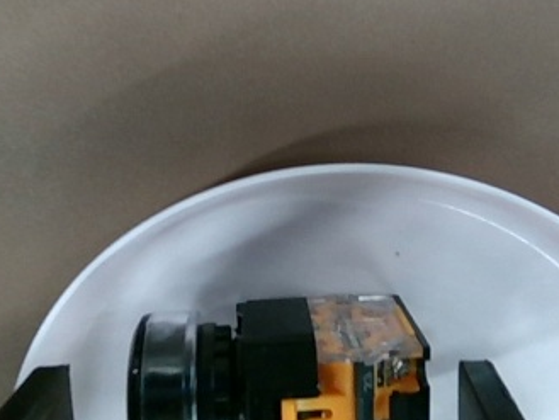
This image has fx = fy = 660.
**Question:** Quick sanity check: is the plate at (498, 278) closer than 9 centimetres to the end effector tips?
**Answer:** Yep

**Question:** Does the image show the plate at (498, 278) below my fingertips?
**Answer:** Nope

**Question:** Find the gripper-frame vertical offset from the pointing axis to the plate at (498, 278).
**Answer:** 2.0 centimetres up

